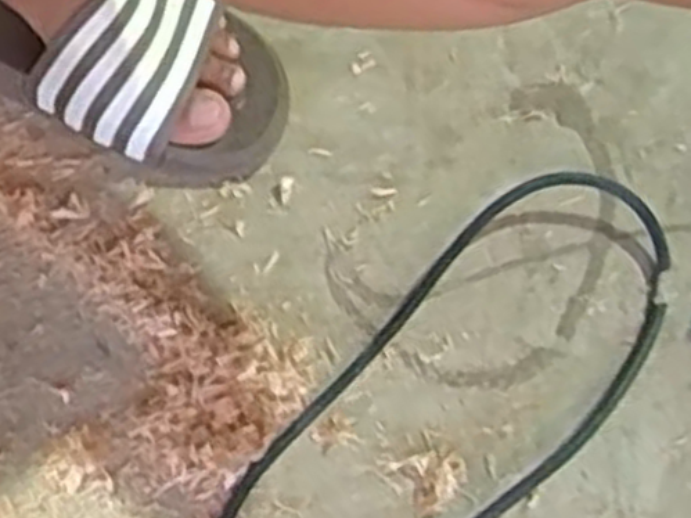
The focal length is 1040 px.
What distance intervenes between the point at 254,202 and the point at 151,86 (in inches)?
3.26

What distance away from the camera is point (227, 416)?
0.50 metres

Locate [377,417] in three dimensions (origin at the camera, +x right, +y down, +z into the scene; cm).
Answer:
(1.5, 7.7, 50.8)

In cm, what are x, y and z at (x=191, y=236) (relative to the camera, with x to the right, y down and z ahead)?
(-8.3, -1.2, 55.4)

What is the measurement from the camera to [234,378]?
50.9 cm

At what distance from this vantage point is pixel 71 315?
1.746 feet

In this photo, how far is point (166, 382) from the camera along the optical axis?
511 mm

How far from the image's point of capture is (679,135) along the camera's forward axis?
1.928 ft

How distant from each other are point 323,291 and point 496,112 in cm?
14.9

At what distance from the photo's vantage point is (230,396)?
0.51 m

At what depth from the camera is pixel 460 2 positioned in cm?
30.3

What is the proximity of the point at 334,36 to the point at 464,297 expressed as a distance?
0.18 m

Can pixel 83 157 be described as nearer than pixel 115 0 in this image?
No

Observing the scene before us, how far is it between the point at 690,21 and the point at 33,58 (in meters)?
0.38

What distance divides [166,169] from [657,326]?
0.27 meters

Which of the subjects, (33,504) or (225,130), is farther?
(225,130)

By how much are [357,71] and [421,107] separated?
4.4 centimetres

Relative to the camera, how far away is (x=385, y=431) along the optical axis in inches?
19.85

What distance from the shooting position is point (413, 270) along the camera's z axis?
0.55 metres

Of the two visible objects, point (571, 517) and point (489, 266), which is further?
point (489, 266)

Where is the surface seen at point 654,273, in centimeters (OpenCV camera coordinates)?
(15.9, 0.8, 54.6)
